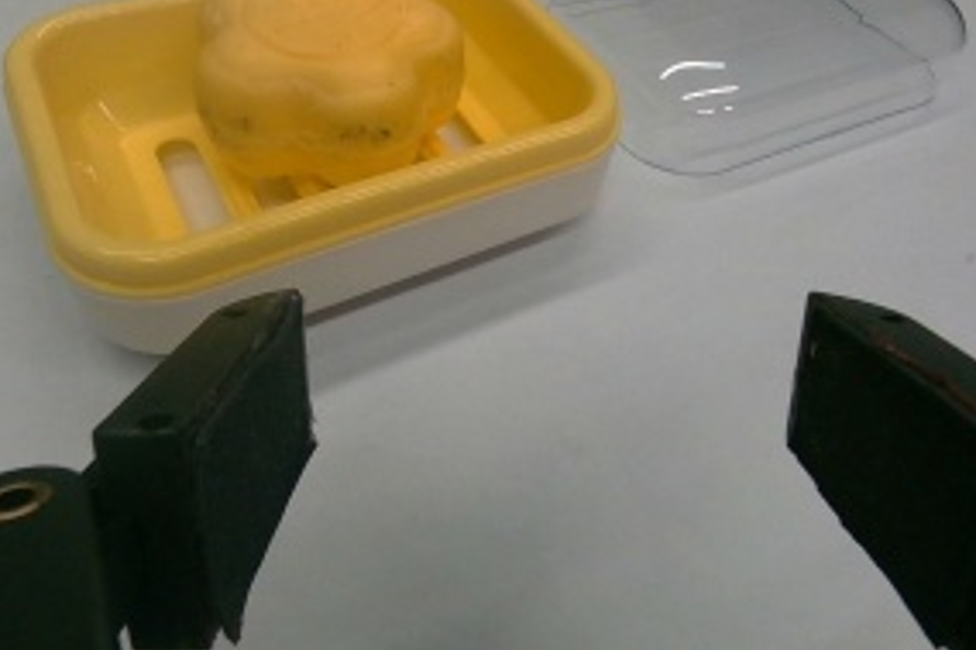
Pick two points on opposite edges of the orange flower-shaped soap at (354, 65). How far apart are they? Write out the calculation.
Real size ≈ 6.3 cm
Edges: (196, 105), (463, 39)
Size in the image = √((463 − 196)² + (105 − 39)²) = 275 px
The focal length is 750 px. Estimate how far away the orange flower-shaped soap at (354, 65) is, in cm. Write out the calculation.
Distance from the camera = focal length × real size ÷ size in the image = 750 × 6.3 ÷ 275 = 17.2 cm
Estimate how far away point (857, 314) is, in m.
0.09
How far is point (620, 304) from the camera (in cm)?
18.3
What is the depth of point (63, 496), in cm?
6.3
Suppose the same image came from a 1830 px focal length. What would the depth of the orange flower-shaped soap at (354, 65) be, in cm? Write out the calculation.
Distance from the camera = focal length × real size ÷ size in the image = 1830 × 6.3 ÷ 275 = 41.9 cm
